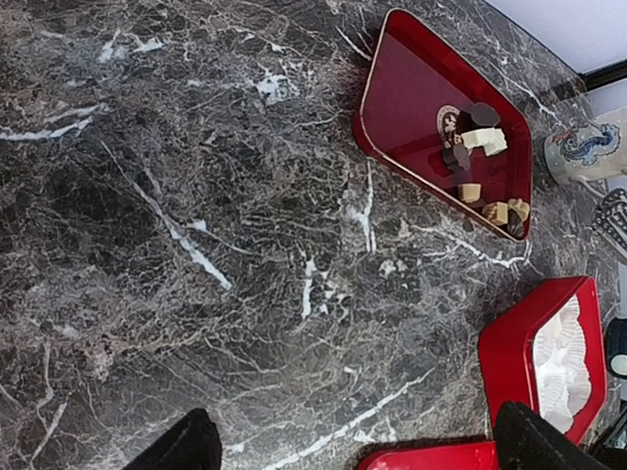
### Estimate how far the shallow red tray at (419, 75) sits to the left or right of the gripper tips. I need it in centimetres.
6.2 centimetres to the right

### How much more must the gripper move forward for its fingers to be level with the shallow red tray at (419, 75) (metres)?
0.319 metres

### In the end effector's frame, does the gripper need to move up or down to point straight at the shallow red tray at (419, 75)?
up

